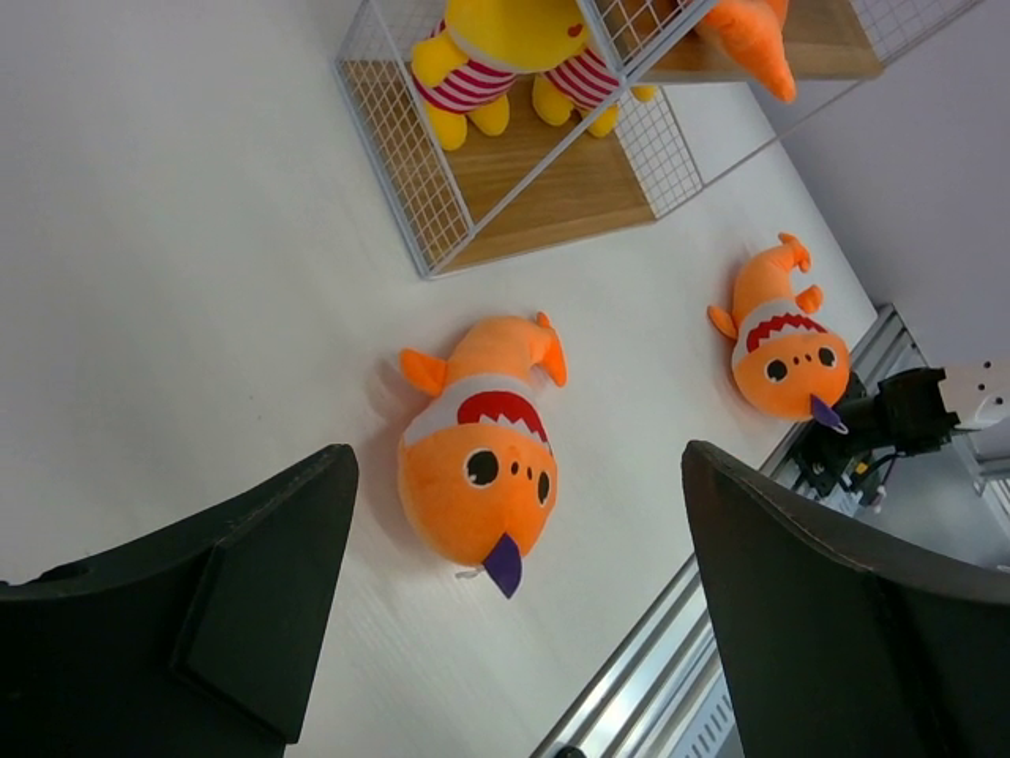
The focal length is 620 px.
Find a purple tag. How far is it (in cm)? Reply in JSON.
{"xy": [502, 564], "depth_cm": 37.3}
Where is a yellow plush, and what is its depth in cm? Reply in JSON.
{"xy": [485, 43], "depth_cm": 42.2}
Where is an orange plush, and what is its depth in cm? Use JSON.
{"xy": [742, 27], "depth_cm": 27.3}
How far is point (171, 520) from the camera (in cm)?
35.6
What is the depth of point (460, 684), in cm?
42.2
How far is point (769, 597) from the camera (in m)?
0.095
